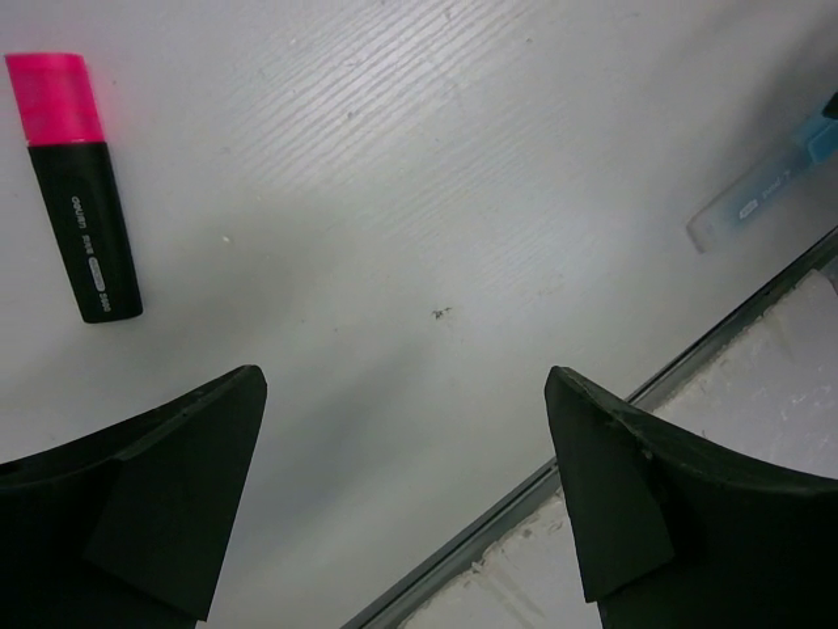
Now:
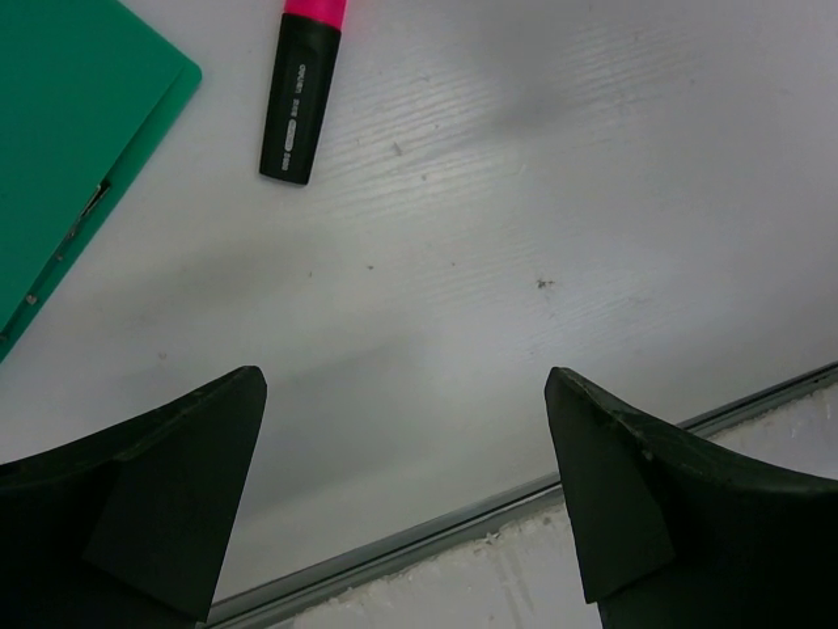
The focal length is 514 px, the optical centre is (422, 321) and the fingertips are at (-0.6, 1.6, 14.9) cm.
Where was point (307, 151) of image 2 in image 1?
[123, 281]
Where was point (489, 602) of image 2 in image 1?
[496, 622]
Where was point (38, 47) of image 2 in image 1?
out of view
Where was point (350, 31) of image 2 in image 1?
[118, 134]
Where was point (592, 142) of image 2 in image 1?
[439, 148]
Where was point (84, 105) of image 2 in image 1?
out of view
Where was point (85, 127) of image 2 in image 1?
out of view
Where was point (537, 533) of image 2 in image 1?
[521, 548]
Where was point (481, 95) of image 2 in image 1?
[294, 145]
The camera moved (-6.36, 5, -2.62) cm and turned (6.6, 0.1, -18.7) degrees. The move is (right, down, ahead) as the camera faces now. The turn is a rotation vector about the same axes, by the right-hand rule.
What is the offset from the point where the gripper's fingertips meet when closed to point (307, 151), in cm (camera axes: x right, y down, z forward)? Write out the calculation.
Match in image 1: (123, 281)
Lens distortion: small
With the camera's turn undone = (123, 281) rotated by (-6.6, -0.1, 18.7) degrees = (144, 246)
Shift in x = 144 − 307 = -163 px
Pixels from centre = 144 − 422 = -278 px
Depth = (focal length × move right − pixels from centre × move ahead) / shift = (514 × (-6.36) − (-278) × (-2.62)) / (-163) = (-3269.04 − 728.36) / (-163) = -3997.4 / (-163) = 24.5 cm
Right of the camera = (x − centre x) × depth / focal length = (307 − 422) × 24.5 / 514 = -5.5 cm
Down from the camera = (y − centre y) × depth / focal length = (151 − 321) × 24.5 / 514 = -8.1 cm
From the fingertips = (right, down, depth) − fingertips = (-5.5, -8.1, 24.5) − (-0.6, 1.6, 14.9) = (-4.9, -9.7, 9.6) cm
Would closing now pinch that exact spot? no
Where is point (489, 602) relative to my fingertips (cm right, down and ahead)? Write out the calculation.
Match in image 1: (496, 622)
Lens distortion: small
With the camera's turn undone = (496, 622) rotated by (-6.6, -0.1, 18.7) degrees = (382, 715)
Shift in y = 715 − 602 = 113 px
Pixels from centre = 715 − 321 = 394 px
Depth = (focal length × move down − pixels from centre × move ahead) / shift = (514 × 5 − 394 × (-2.62)) / 113 = (2570 − (-1032.28)) / 113 = 3602.28 / 113 = 31.9 cm
Right of the camera ≈ 4.2 cm
Down from the camera ≈ 17.6 cm
From the fingertips = (right, down, depth) − fingertips = (4.2, 17.6, 31.9) − (-0.6, 1.6, 14.9) = (4.8, 16.0, 17.0) cm
Would closing now pinch that exact spot? no
